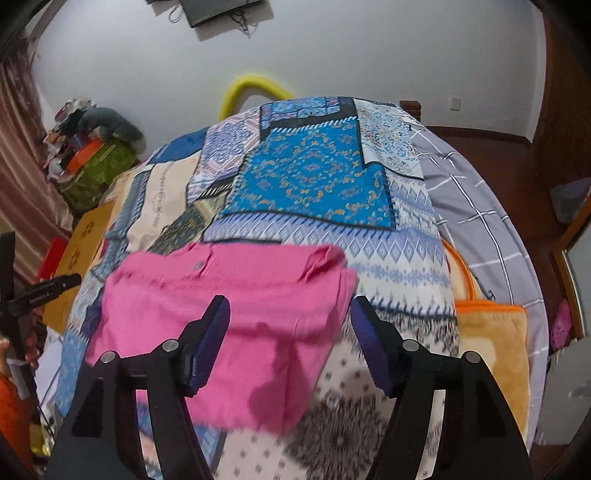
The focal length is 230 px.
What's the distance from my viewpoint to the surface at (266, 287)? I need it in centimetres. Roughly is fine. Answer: about 23cm
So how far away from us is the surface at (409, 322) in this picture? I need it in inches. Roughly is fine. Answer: about 8in
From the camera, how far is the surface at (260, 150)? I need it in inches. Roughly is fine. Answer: about 17in
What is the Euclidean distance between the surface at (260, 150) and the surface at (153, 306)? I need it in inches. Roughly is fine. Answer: about 14in
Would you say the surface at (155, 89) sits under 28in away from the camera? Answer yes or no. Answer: no
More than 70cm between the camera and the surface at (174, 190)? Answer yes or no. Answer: no
